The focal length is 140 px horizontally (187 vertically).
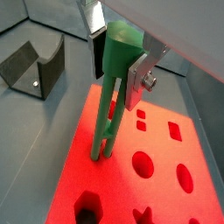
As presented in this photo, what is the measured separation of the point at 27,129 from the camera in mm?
262

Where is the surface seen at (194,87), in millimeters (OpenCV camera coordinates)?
(288, -61, 458)

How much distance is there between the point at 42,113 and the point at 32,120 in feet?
0.073

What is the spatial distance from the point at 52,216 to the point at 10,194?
0.305ft

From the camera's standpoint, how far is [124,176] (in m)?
0.196

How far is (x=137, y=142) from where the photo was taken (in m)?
0.235

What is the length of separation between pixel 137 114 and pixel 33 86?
244 millimetres

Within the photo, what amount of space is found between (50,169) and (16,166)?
5.3cm

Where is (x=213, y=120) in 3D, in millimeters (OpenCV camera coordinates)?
(272, 16, 353)

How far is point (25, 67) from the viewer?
34.5cm

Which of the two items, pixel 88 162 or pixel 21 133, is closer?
pixel 88 162

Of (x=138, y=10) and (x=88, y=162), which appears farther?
(x=88, y=162)

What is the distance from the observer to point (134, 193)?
184mm

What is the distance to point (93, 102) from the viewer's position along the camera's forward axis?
10.49 inches

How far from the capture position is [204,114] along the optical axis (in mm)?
386

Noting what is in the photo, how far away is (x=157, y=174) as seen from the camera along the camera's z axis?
208 millimetres

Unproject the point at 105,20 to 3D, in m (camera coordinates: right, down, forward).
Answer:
(-0.015, -0.263, 0.519)

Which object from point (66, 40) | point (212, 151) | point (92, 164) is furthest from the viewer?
point (66, 40)

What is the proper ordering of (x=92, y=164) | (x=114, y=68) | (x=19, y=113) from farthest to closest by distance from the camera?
(x=19, y=113), (x=92, y=164), (x=114, y=68)

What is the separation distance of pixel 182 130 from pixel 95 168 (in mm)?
189

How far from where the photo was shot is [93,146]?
183 millimetres

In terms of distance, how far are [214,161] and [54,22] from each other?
0.604 metres

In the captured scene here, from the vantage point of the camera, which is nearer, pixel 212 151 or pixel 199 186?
pixel 199 186
